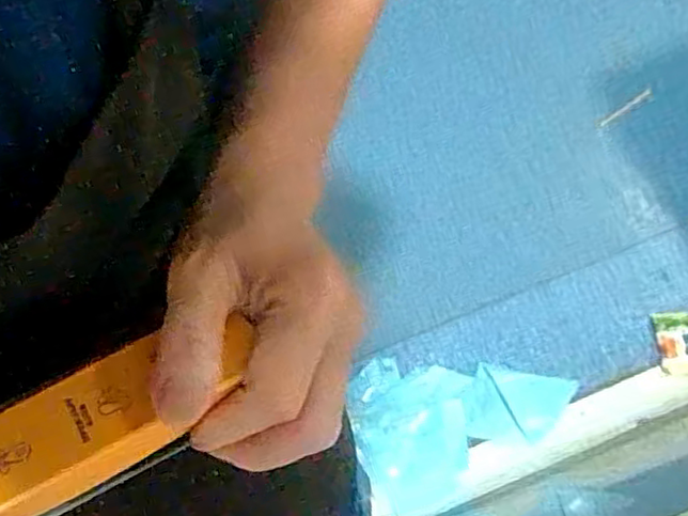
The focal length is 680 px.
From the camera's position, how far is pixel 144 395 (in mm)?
218

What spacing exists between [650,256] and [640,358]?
0.138m

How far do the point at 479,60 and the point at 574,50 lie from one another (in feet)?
0.444

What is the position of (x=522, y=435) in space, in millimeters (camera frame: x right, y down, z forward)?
(204, 216, 870)

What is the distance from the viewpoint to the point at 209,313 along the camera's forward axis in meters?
0.223

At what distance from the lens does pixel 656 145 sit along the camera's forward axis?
105.7cm

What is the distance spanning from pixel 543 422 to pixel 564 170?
0.344 meters

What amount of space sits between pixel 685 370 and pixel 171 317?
2.837 ft

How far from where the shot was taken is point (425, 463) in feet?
2.751

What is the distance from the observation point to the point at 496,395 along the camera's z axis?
88.7 cm

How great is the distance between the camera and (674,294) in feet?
3.223

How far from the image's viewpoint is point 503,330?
925 mm

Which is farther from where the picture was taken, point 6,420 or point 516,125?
point 516,125

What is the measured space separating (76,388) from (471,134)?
83.6 centimetres

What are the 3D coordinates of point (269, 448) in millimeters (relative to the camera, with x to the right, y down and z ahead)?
(-26, 65, 227)

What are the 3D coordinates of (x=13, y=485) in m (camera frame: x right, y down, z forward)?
(-0.105, 0.073, 0.195)

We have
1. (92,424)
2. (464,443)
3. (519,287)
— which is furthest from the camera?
(519,287)

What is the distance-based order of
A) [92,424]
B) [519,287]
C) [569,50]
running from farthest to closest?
[569,50]
[519,287]
[92,424]

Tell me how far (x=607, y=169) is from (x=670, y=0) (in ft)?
0.864

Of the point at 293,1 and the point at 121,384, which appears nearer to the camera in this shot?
the point at 121,384

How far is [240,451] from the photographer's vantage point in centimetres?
23.4

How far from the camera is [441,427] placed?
86.0 cm

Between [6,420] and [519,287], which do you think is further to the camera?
[519,287]
